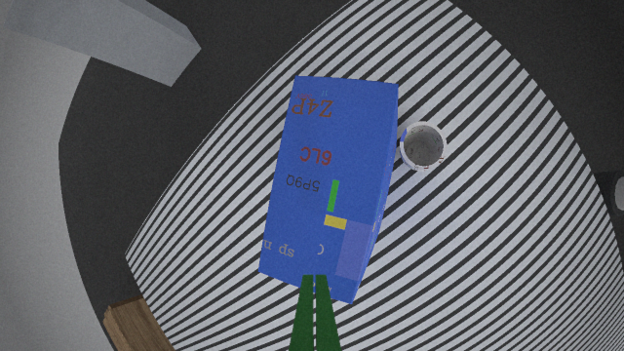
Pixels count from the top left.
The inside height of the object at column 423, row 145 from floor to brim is 80 mm.
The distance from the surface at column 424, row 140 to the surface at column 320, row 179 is 256 mm.
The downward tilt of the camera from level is 70 degrees.
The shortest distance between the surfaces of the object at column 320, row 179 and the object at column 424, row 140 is 4 mm.
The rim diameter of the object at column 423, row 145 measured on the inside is 50 mm.
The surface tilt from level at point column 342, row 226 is 0 degrees.
